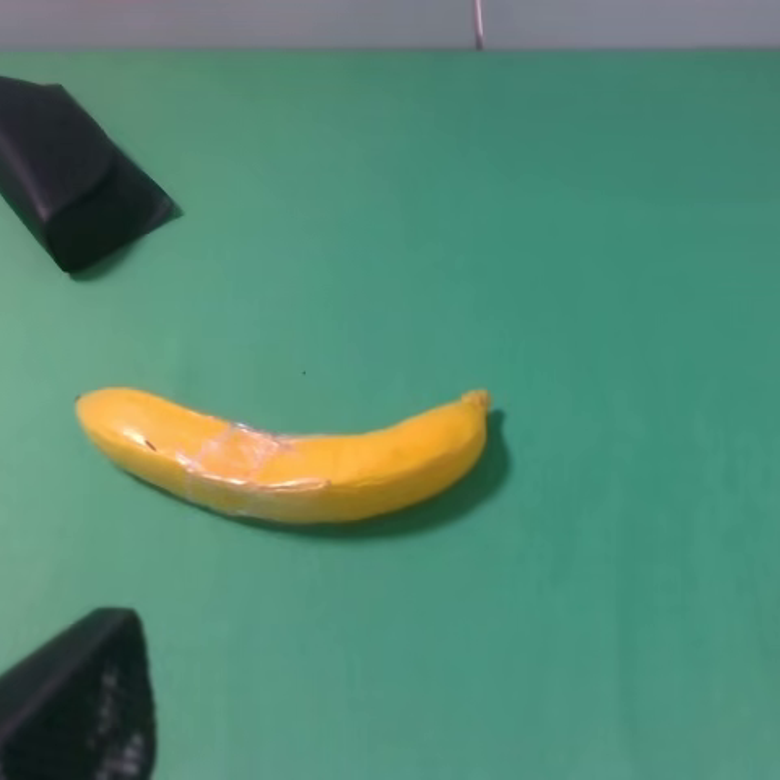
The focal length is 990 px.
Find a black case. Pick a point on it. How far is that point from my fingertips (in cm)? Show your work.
Where the fingertips would meet: at (511, 637), depth: about 12.0 cm
Black case: at (64, 168), depth: about 52.3 cm
Forward = object depth - fingertip depth = 52.3 - 12.0 = 40.3 cm
Right of the fingertips: about -22.6 cm
Down from the fingertips: about -14.6 cm
Total distance = sqrt(forward^2 + right^2 + down^2) = sqrt(40.3^2 + (-22.6)^2 + (-14.6)^2) = 48.5 cm
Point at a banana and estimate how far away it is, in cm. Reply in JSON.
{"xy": [285, 460], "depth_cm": 40.4}
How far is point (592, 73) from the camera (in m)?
0.628
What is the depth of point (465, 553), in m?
0.407
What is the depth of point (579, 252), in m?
0.522
